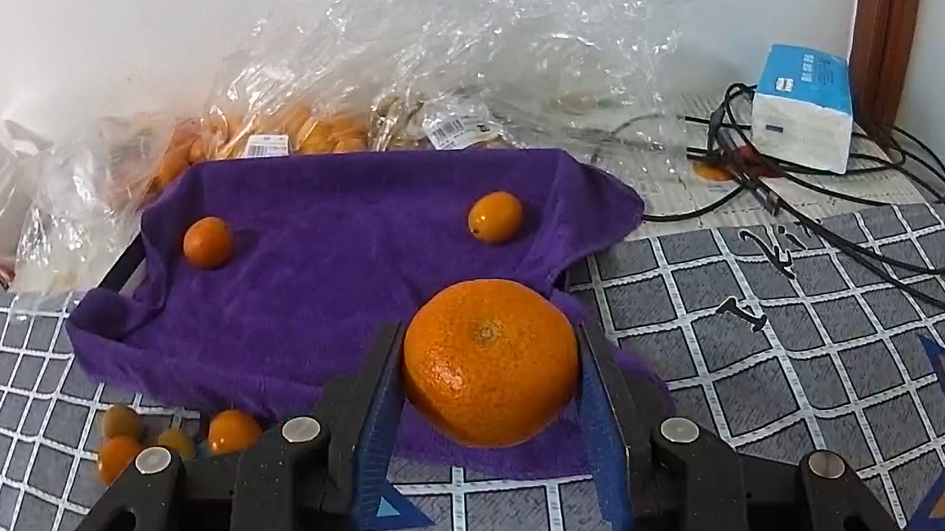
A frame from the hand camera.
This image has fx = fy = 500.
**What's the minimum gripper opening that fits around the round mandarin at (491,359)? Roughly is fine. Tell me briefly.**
roughly 0.04 meters

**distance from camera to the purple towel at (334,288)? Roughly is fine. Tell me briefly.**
Roughly 0.31 meters from the viewpoint.

